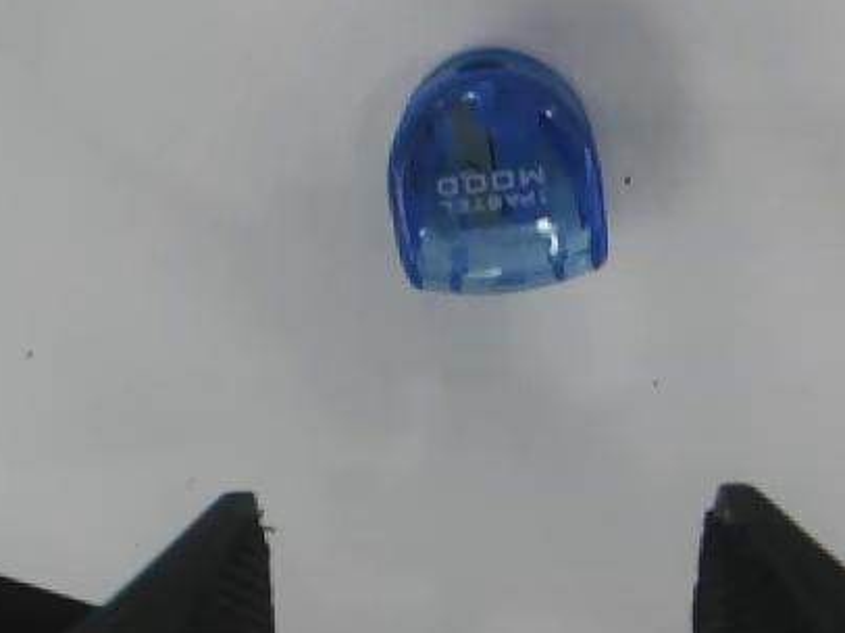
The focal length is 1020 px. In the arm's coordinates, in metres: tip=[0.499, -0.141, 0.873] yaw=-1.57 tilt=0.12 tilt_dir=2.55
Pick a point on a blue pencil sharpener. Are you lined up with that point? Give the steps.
Blue pencil sharpener: at (496, 196)
Going straight down, the gripper lands at: (497, 262)
Gap right in the picture: about 0.000 m
Gap up in the picture: about 0.013 m
Picture right, in the arm's axes = (cos(yaw), sin(yaw)) = (cos(-1.57), sin(-1.57)) = (0.001, -1.000)
Picture up, in the arm's axes = (-sin(yaw), cos(yaw)) = (1.000, 0.001)
Move = gap right * picture right + gap up * picture up = 0.000 * (0.001, -1.000) + 0.013 * (1.000, 0.001) = (0.013, 0.000) m
New position = tip + move = (0.499, -0.141) + (0.013, 0.000) = (0.512, -0.141) m
Distance to move = sqrt(0.013^2 + 0.000^2) = 0.013 m
Lined up (within 0.02 m)? 0.013 < 0.02, so yes
